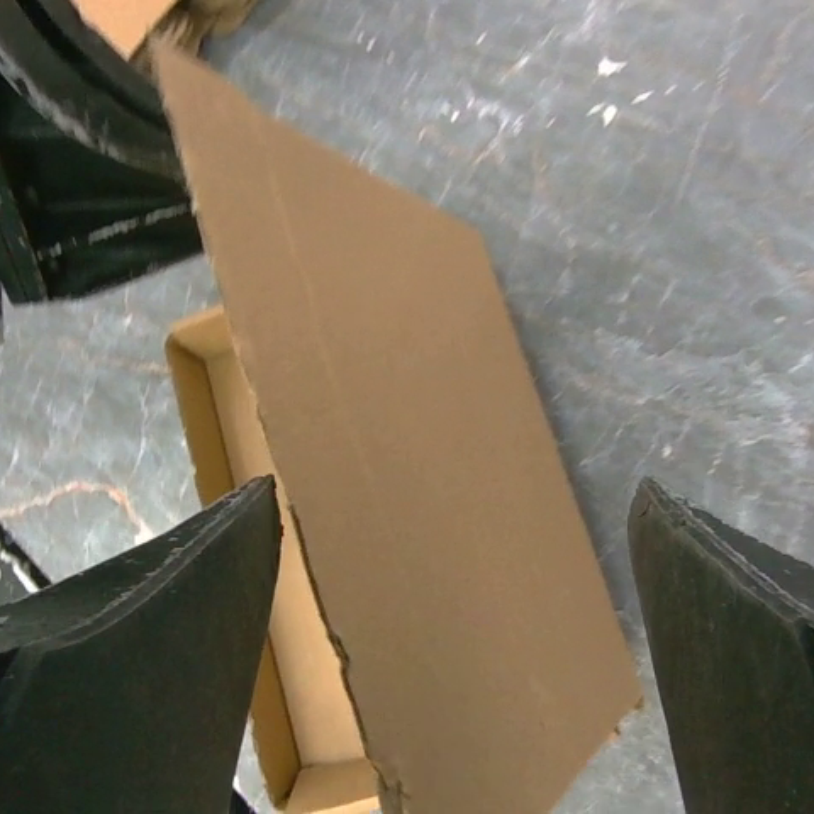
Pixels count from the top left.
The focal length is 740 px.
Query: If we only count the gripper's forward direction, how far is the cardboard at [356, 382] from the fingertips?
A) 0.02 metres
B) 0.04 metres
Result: B) 0.04 metres
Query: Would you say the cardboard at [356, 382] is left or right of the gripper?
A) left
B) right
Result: A) left
